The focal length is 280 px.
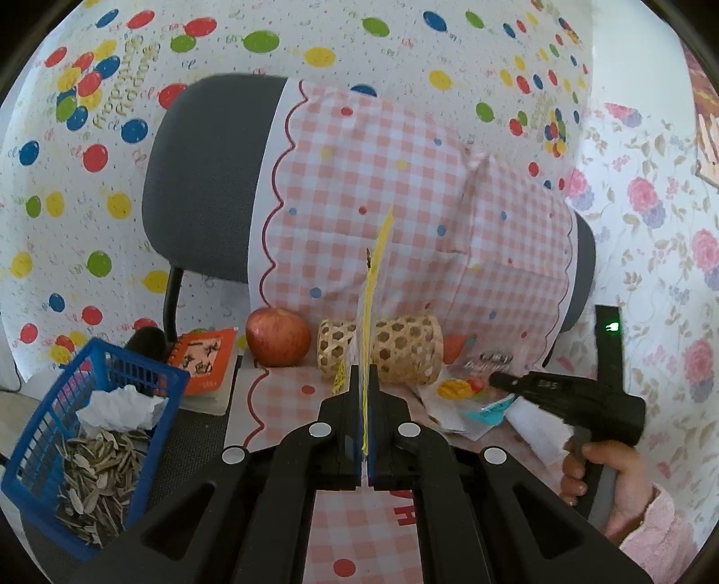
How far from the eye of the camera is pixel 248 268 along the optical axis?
308 mm

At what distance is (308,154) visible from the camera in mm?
280

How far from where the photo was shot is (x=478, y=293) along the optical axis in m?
0.395

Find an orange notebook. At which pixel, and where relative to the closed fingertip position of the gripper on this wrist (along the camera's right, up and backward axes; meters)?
[205,361], offset (-0.158, -0.022, -0.115)

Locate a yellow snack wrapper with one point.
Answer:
[367, 329]

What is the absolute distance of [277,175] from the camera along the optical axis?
27.8cm

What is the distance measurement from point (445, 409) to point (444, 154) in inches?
12.63

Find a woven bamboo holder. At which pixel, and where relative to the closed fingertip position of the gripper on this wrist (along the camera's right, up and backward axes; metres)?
(404, 348), offset (0.046, -0.010, -0.154)

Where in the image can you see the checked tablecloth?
[359, 516]

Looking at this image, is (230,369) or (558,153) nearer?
(230,369)

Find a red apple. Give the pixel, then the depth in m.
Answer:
[277,336], 0.303 m

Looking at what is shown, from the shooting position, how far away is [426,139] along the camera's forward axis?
30.3cm

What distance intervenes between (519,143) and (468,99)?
0.610ft

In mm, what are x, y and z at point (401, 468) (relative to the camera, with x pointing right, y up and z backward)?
(11, -45, -67)

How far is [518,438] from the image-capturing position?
28.3 centimetres

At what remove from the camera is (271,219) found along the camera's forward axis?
0.290 m

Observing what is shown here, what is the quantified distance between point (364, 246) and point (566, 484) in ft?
1.058

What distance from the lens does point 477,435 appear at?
0.892 ft

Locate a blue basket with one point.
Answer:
(94, 431)

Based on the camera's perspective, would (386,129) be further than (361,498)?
Yes

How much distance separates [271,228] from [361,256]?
0.110 m

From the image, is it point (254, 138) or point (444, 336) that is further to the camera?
point (444, 336)

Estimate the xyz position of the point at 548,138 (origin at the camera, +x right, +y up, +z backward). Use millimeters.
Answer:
(491, 438, -499)
